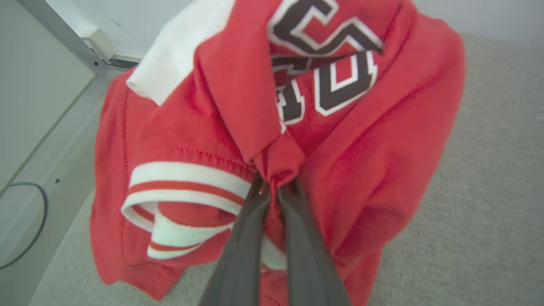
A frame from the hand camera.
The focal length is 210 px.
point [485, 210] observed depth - 12.7cm
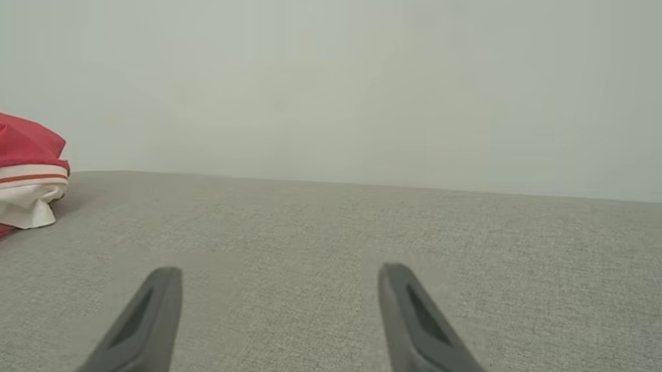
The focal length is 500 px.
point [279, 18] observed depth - 61.6cm
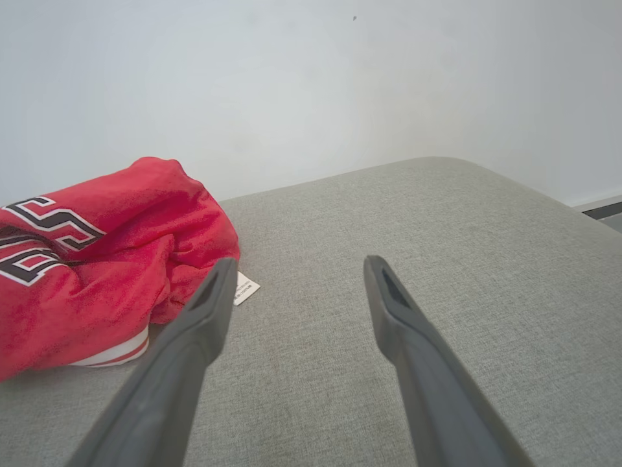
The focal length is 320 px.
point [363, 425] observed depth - 16.3cm
